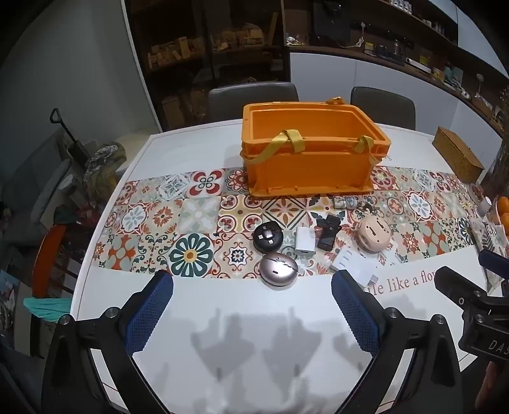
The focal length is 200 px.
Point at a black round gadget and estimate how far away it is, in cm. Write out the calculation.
Position in the image: (268, 237)
Edges: (253, 241), (283, 233)
Size in pixels = √((283 - 253)² + (241 - 233)²) = 31 px
Real size ≈ 5.4 cm
Depth = focal length · real size / size in pixels = 200 · 5.4 / 31 = 34.8 cm
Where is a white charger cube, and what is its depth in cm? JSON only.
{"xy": [304, 244], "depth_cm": 32.3}
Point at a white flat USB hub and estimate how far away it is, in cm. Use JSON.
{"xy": [352, 266], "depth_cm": 29.2}
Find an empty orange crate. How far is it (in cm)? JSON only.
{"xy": [309, 153], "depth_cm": 32.2}
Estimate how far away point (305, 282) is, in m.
0.304
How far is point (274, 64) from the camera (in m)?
1.154
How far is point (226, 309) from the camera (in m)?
0.290
